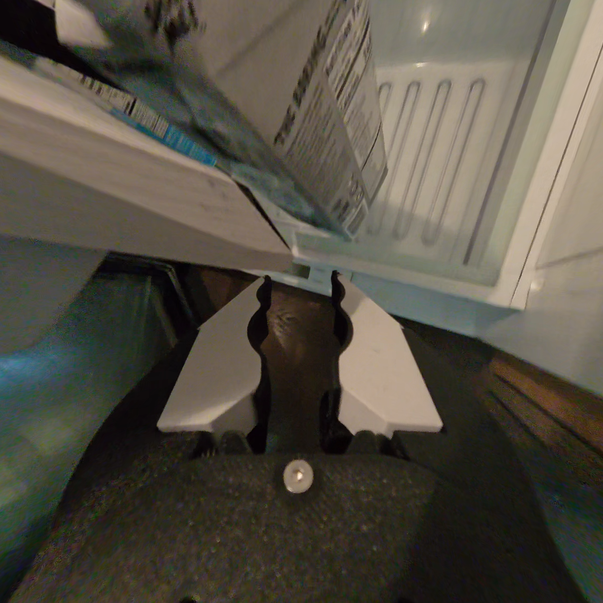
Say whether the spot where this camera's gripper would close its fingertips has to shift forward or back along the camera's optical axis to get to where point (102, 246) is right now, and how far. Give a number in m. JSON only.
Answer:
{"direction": "back", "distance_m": 0.099}

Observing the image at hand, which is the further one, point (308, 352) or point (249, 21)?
point (308, 352)

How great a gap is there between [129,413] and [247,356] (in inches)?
1.31

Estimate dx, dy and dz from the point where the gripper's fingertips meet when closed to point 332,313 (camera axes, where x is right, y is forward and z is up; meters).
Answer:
(0.066, 0.389, -0.041)

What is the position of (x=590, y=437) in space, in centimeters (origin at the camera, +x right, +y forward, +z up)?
(17.3, 15.2, -8.1)

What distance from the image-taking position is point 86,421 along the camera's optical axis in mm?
393

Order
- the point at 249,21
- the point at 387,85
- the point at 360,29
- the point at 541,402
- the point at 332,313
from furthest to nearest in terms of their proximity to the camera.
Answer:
1. the point at 332,313
2. the point at 387,85
3. the point at 541,402
4. the point at 360,29
5. the point at 249,21

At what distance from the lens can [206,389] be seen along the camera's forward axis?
70 millimetres

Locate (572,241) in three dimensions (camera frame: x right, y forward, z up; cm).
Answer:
(16.4, 15.3, 3.6)

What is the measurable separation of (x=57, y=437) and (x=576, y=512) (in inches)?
26.10

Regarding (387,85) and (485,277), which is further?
(387,85)

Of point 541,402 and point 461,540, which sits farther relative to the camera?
point 541,402

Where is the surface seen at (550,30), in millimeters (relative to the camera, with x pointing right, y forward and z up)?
(222, 226, 241)

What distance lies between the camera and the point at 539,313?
0.545ft

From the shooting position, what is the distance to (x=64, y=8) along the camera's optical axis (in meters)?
0.08

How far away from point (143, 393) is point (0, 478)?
0.46 m

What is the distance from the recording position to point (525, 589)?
0.04 m

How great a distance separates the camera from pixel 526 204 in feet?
0.72

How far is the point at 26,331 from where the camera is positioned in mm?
64

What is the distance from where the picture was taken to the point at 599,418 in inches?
5.82

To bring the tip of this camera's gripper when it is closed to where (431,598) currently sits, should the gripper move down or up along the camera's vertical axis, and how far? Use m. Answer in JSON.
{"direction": "down", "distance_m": 0.058}

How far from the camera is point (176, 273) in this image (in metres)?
0.51

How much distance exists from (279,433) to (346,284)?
1.875 feet

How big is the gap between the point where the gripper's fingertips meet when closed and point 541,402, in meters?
0.22

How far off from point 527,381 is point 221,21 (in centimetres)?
31.9

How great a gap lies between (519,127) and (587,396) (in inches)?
9.42

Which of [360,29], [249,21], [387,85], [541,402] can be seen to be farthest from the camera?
[387,85]
